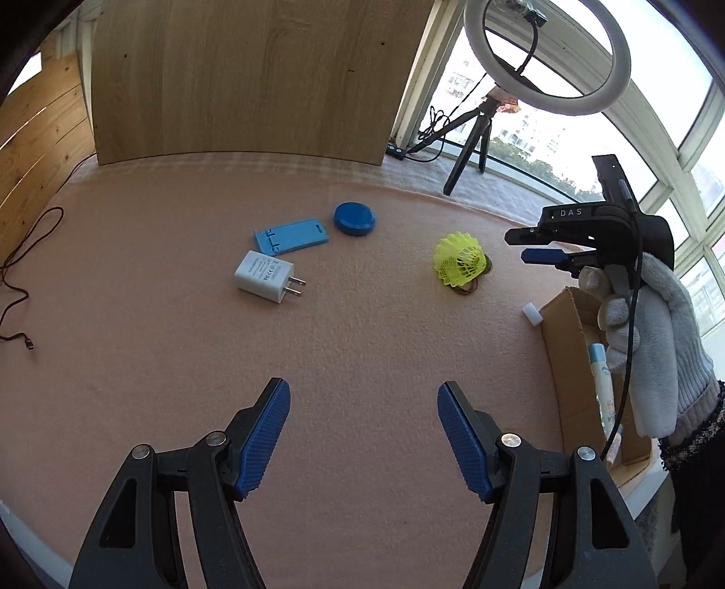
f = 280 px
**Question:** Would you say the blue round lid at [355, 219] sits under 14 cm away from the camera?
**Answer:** no

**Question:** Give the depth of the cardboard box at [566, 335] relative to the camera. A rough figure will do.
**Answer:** 27 cm

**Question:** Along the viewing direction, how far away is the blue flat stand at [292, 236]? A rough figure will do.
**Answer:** 29 cm

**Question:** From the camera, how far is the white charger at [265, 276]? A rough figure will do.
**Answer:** 23 cm

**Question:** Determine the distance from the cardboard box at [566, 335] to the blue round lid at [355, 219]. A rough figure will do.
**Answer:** 29 cm

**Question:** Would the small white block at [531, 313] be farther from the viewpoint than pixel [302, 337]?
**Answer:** yes

